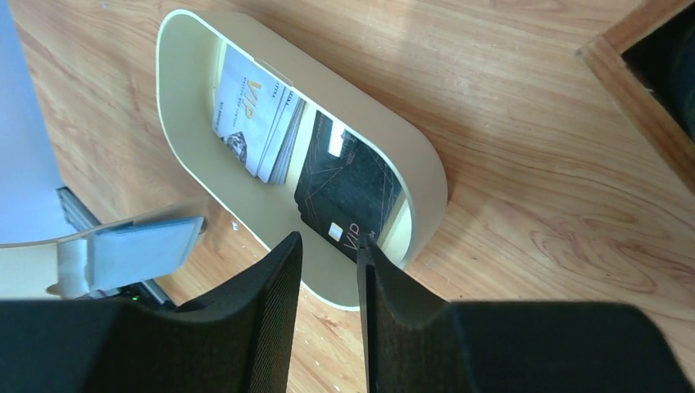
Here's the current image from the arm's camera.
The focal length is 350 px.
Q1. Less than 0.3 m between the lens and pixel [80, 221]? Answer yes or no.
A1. no

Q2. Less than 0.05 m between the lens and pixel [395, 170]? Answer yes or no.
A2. no

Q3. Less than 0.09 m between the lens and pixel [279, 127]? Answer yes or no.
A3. no

